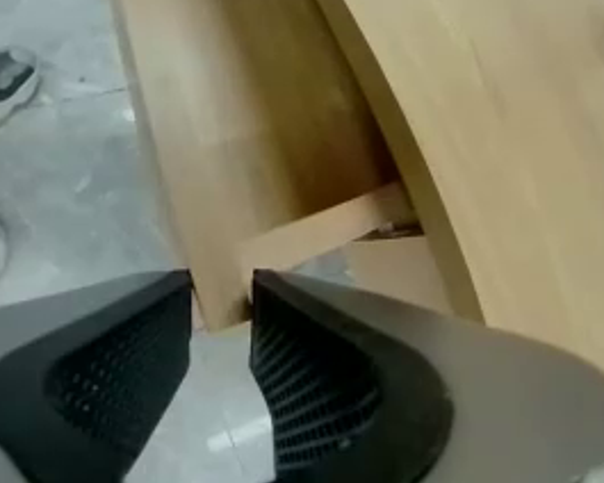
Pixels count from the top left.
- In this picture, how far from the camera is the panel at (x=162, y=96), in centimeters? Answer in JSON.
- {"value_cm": 10.3}
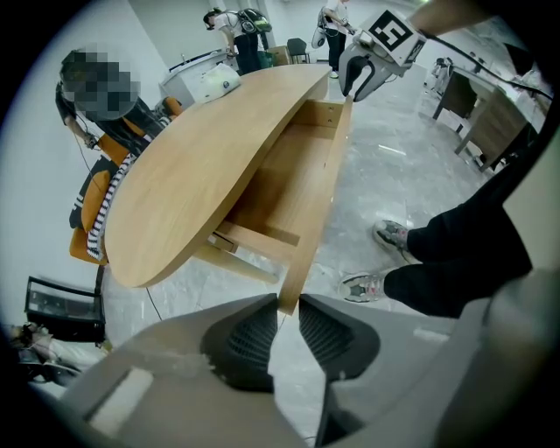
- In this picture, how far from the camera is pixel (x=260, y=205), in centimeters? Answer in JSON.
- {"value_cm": 21.6}
